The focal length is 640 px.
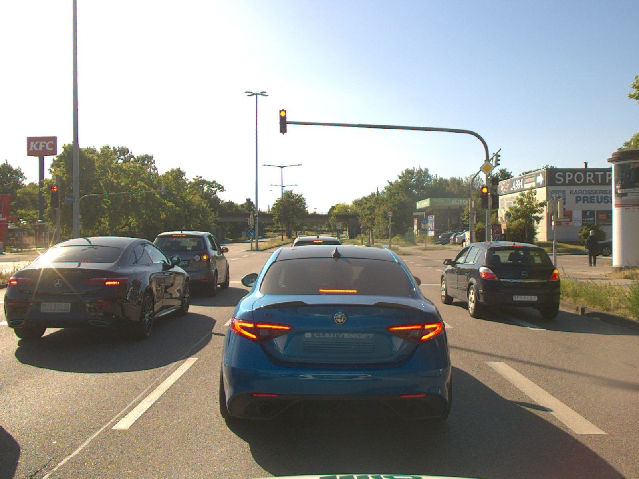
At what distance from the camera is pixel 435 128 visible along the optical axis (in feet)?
80.9

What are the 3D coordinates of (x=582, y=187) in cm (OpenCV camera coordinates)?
(2267, -425, 5506)

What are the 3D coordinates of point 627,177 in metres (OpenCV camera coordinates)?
(10.75, -2.06, 22.22)

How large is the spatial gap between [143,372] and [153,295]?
2.65m

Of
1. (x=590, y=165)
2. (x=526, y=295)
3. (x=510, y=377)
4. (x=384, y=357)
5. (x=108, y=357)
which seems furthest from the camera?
(x=590, y=165)

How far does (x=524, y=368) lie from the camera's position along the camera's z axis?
764cm

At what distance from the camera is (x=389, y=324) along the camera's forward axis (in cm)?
454

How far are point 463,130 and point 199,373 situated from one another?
19.5 m

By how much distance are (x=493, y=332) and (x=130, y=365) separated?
598 centimetres

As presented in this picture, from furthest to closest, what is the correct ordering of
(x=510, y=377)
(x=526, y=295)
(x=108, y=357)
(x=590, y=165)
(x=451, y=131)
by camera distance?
(x=590, y=165) > (x=451, y=131) > (x=526, y=295) > (x=108, y=357) > (x=510, y=377)

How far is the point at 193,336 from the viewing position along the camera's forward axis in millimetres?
9853

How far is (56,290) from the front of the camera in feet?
28.5

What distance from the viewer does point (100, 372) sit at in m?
7.68

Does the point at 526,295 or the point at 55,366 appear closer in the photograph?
the point at 55,366

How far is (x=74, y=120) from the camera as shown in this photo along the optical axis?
25593 mm

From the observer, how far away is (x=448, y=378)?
4.62m

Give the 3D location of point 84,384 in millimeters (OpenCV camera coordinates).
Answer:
(-2410, 1421, 6701)

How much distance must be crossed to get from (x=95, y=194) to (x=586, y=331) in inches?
2633

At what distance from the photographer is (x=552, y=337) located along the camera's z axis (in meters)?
10.2

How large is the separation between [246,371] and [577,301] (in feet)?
38.1

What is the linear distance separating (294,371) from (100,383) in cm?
309

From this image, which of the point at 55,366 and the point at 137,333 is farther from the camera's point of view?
the point at 137,333

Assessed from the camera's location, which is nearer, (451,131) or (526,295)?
(526,295)
